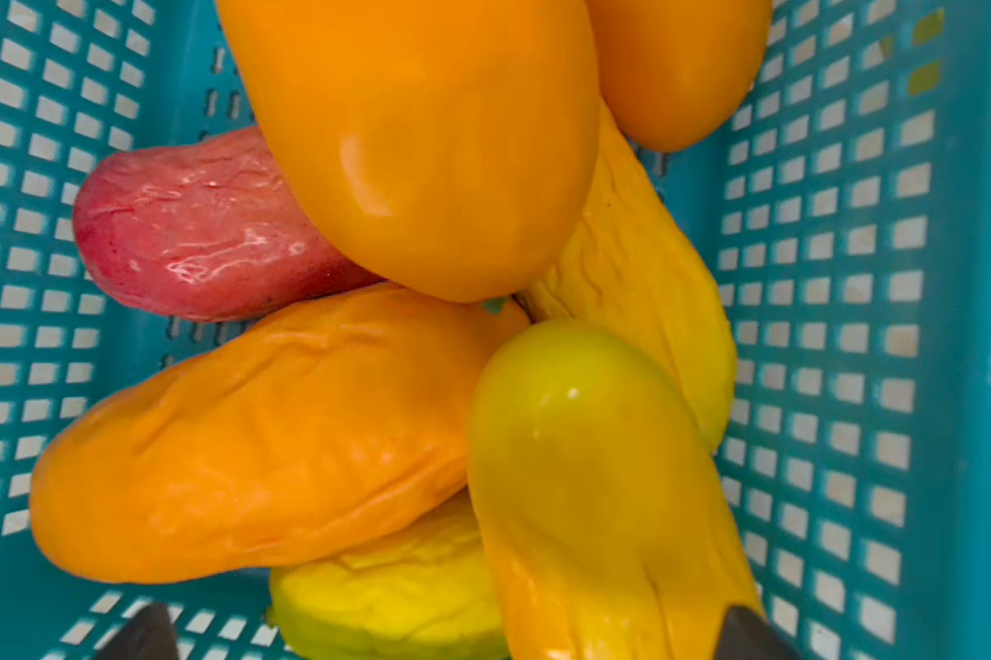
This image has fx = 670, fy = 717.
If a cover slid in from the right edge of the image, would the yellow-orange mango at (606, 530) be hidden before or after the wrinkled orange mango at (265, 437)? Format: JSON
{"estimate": "before"}
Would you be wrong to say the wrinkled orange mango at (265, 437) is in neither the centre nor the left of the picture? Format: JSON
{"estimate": "yes"}
